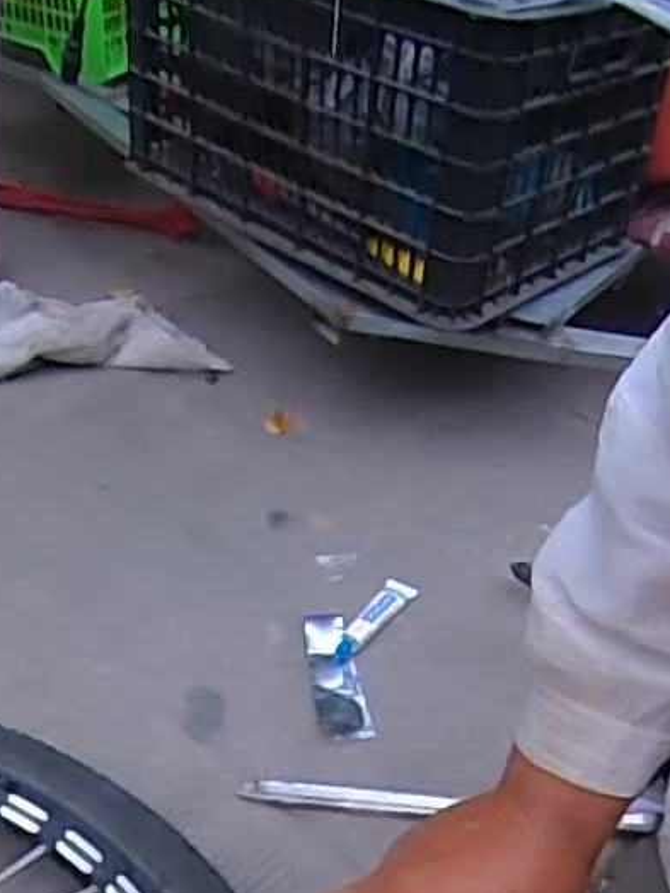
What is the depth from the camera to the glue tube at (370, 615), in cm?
81.8
